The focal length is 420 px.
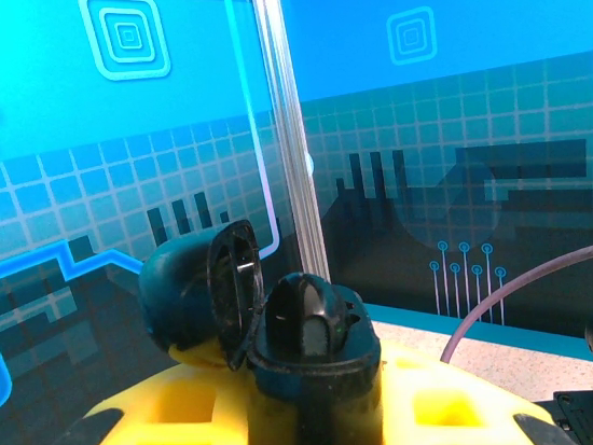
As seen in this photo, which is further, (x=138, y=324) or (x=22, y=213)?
(x=138, y=324)

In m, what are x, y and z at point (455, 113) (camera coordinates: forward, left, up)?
(0.627, -0.243, 0.166)

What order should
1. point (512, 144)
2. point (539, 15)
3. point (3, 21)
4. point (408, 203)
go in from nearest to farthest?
1. point (3, 21)
2. point (539, 15)
3. point (512, 144)
4. point (408, 203)

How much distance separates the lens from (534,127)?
0.567 m

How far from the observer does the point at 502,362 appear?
59.1 centimetres

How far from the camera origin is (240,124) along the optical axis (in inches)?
29.11

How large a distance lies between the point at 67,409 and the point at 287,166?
1.715 feet

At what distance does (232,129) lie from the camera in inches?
28.53

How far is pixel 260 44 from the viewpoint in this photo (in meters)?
0.766

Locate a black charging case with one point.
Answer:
(313,334)

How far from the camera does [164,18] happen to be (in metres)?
0.618

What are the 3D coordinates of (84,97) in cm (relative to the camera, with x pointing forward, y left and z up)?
(53.7, 27.0, 16.0)

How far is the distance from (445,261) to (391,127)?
0.248 metres

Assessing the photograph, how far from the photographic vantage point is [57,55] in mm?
511

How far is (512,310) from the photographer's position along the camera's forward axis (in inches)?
26.49

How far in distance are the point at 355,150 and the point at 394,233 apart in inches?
6.57

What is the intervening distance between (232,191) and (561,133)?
50.6 centimetres

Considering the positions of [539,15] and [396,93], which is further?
[396,93]
